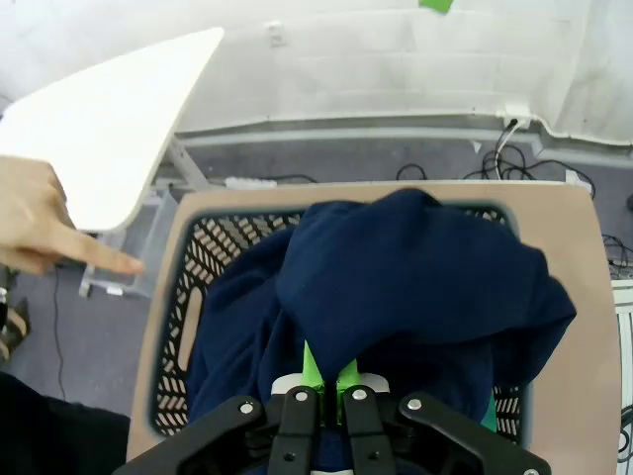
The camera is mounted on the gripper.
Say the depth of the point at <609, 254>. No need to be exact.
116 cm.

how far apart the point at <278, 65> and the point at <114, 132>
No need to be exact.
94 cm.

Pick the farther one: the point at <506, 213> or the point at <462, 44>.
The point at <462, 44>.

